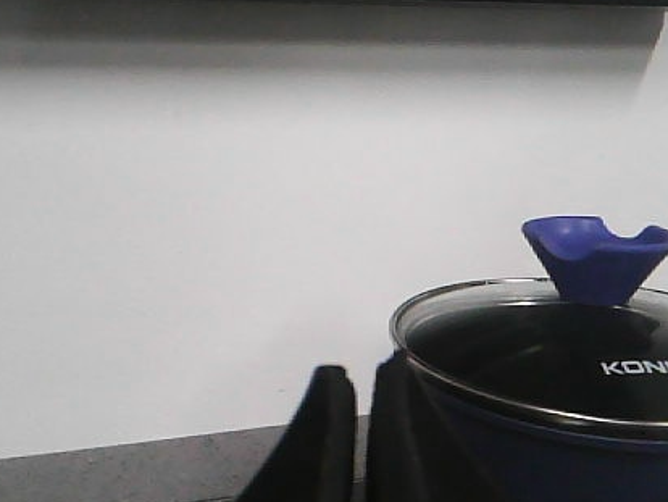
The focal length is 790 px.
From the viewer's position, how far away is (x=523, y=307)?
1.159 feet

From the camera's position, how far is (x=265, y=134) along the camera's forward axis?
21.53 inches

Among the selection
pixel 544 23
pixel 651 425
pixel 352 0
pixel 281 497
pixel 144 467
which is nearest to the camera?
pixel 281 497

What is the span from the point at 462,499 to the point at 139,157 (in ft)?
1.59

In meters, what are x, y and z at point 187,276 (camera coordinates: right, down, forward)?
(-0.100, 0.017, 0.555)

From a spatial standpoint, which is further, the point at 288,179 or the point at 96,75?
the point at 288,179

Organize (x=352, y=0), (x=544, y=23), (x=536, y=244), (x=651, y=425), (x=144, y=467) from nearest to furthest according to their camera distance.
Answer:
(x=651, y=425)
(x=536, y=244)
(x=352, y=0)
(x=144, y=467)
(x=544, y=23)

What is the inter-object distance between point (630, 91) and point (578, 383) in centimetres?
40.3

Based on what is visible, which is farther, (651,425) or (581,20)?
(581,20)

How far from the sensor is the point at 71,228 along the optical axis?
52.8 cm

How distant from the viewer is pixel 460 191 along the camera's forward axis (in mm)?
592

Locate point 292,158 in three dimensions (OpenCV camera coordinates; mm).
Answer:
(-29, -65, 555)

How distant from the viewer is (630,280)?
1.025 ft

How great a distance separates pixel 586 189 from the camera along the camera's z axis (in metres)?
0.62

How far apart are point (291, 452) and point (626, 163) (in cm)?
59.3

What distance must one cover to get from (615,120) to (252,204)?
0.29 m

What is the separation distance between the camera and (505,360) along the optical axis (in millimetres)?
299

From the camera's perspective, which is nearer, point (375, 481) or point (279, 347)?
point (375, 481)

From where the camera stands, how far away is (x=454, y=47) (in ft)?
1.87

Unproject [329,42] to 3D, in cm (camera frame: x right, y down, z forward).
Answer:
(-0.3, -14.5, 54.6)

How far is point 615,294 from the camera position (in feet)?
1.04

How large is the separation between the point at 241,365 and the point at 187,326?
0.05 meters

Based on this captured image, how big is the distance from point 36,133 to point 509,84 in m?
0.33
